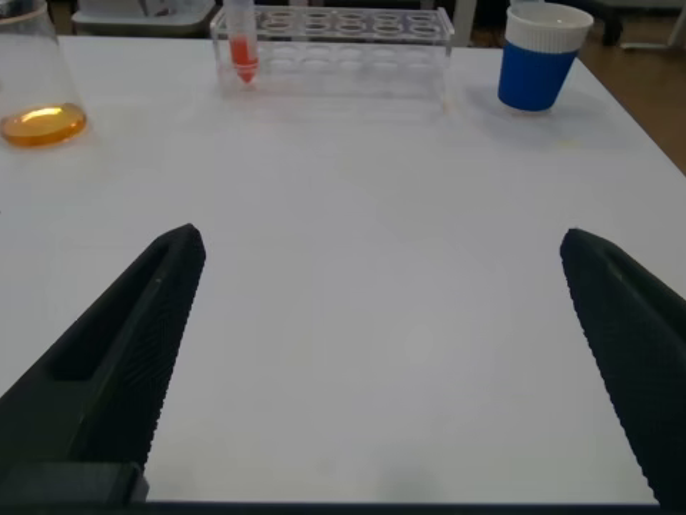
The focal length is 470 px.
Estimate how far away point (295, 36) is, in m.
0.479
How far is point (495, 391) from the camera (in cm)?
25.5
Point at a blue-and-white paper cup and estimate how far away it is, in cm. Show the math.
Location: (546, 30)
Opposite edges: (504, 52), (572, 61)
Apparent size = sqrt((572 - 504)**2 + (61 - 52)**2) = 69 px
Actual size ~ 6.4 cm
Depth = focal length * actual size / apparent size = 470 * 6.4 / 69 = 43.6 cm
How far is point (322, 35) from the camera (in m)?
0.479
